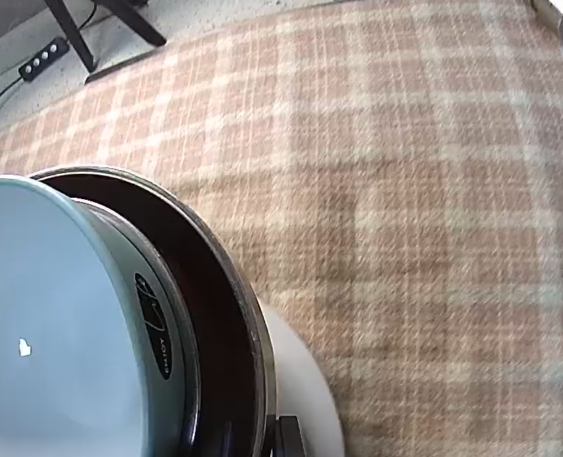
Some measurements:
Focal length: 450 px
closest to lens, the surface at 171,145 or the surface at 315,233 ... surface at 315,233
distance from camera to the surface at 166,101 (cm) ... 32.3
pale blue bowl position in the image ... 17,332
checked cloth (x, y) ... 538,245
